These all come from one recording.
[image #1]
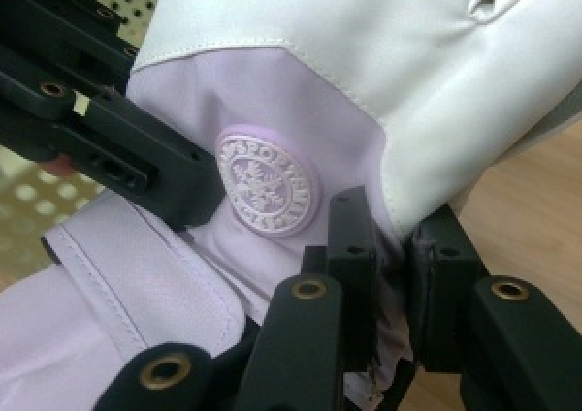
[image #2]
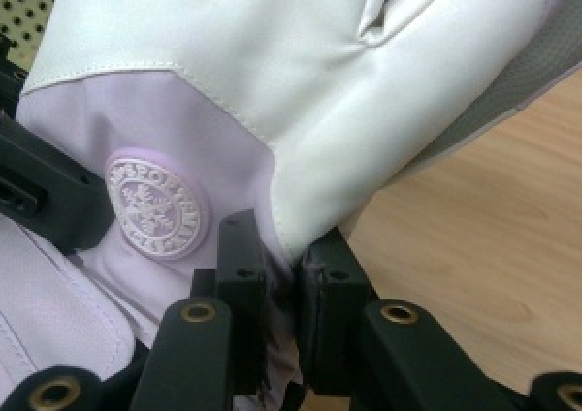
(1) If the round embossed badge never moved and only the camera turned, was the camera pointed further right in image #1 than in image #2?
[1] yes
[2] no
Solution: [2] no
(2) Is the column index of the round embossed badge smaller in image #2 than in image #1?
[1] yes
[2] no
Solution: [1] yes
